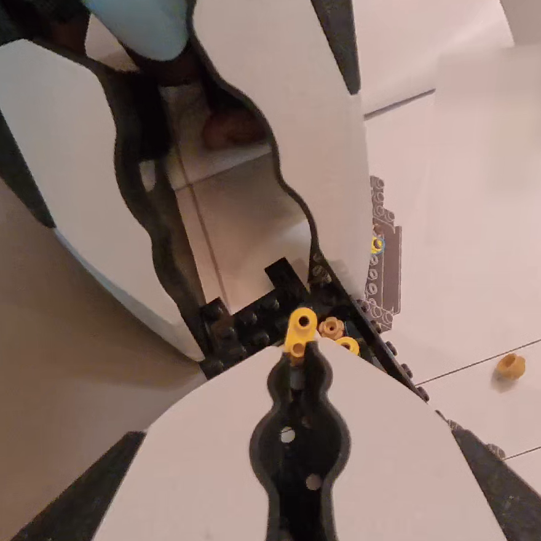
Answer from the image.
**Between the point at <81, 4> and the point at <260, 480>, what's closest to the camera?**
The point at <260, 480>.

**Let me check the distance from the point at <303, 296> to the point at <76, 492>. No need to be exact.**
9 cm

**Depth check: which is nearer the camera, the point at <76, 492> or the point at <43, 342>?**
The point at <76, 492>, by the look of it.

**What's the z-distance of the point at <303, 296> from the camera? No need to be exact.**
Roughly 16 cm from the viewpoint.

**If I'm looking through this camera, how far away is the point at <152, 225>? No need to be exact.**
The point at <152, 225> sits about 15 cm away.

